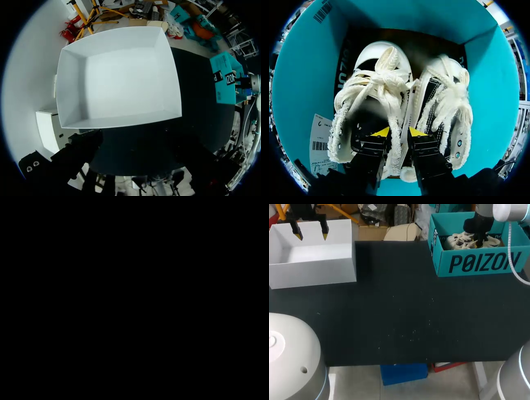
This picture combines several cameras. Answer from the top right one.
camera to pixel (473, 92) longer than camera to pixel (381, 85)? -> yes
checking depth order, pixel (374, 54) or pixel (429, 26) nearer the camera? -> Pixel (374, 54) is in front.
Depth of pixel (423, 40) from the viewer? -> Somewhere near 152 mm.
depth of pixel (372, 57) -> It's about 94 mm away.
What's the camera's distance to pixel (335, 71)? -> Estimated at 107 mm.
